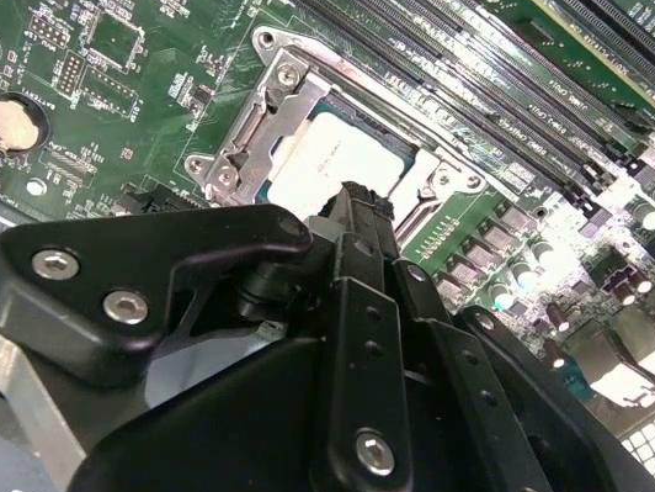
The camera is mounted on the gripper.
Prompt: How much distance separates the camera from point 304,358? In centimeters, please. No need to be exact. Answer in JSON.
Response: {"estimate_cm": 8}

Prompt: How much distance separates the camera from the chip seen at 334,157? In centimeters, please. No need to be exact. Answer in JSON.
Response: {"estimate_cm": 18}

Prompt: How much distance separates the camera from point 112,229? In centimeters, please. No need to be exact. Answer in JSON.
Response: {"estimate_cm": 8}

Prompt: How much distance separates the camera from point 571,408? In centimeters, please. No need to be exact. Answer in JSON.
Response: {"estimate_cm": 10}

Prompt: How much distance separates the camera from point 94,47? In centimeters, please. No need to be exact. Answer in JSON.
Response: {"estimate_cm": 17}

Prompt: How much distance separates the camera from point 17,183? In centimeters, please. No need to be exact. Answer in JSON.
Response: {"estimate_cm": 20}

Prompt: If I'm looking through this camera, how far away is point 511,419? In centimeters, please. No need to be exact. Answer in JSON.
Response: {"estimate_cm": 8}

Prompt: How far does point 494,364 lie from the point of view of this shot? In centimeters, please. No need to be exact. Answer in JSON.
Response: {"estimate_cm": 11}

